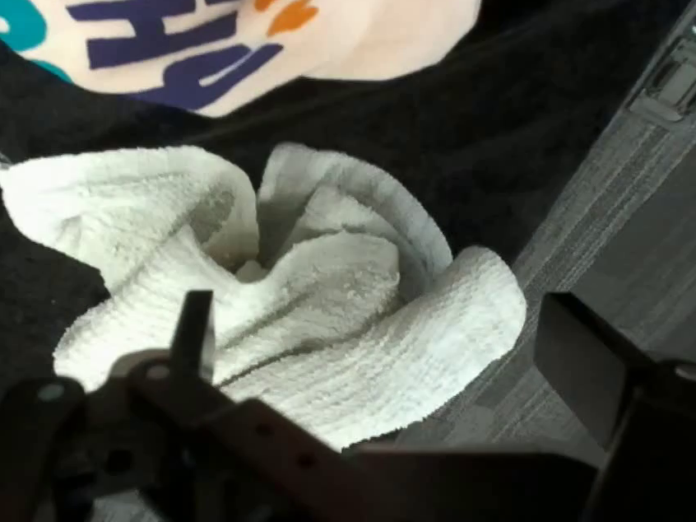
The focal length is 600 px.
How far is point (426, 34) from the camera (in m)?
0.18
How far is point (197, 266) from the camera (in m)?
0.21
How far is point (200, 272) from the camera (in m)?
0.21
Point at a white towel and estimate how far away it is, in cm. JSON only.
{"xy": [295, 300], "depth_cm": 21.6}
